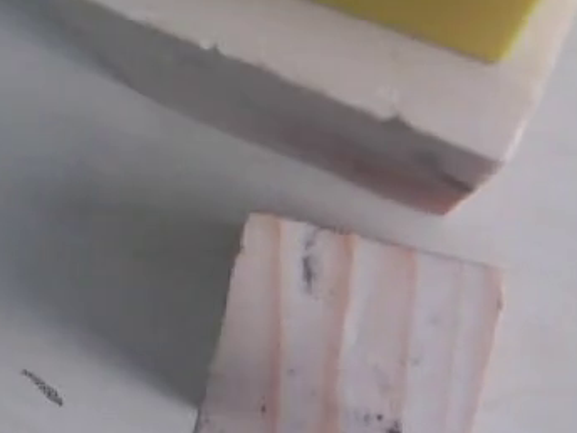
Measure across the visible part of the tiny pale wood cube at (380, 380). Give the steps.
Actual span ≈ 4.9 cm
Endpoints: (218, 342), (477, 404)
Span in the image = √((477 − 218)² + (404 − 342)²) = 266 px
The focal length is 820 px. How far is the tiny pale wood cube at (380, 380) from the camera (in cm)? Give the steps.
Depth = focal length × actual span / span in the image = 820 × 4.9 / 266 = 15.1 cm
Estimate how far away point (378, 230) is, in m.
0.20
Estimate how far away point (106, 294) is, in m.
0.21
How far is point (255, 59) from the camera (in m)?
0.13
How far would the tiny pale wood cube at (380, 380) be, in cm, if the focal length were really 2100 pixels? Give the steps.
Depth = focal length × actual span / span in the image = 2100 × 4.9 / 266 = 38.7 cm
